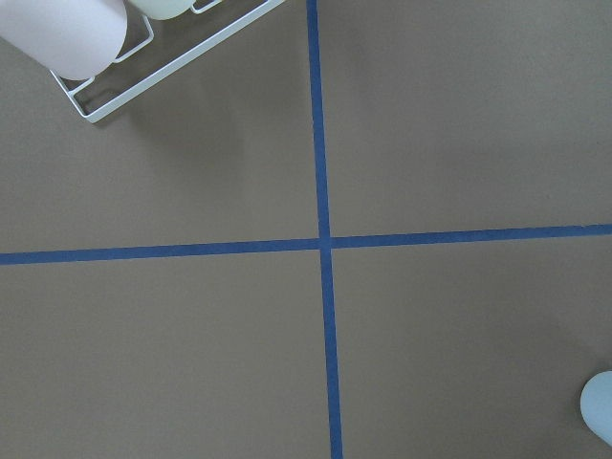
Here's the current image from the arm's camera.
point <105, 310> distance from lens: 38.9 centimetres
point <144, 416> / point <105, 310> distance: 9.7 centimetres
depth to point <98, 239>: 39.5 centimetres
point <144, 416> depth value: 38.1 centimetres
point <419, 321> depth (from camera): 39.2 centimetres
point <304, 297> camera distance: 39.2 centimetres
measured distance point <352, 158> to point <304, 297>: 13.3 centimetres
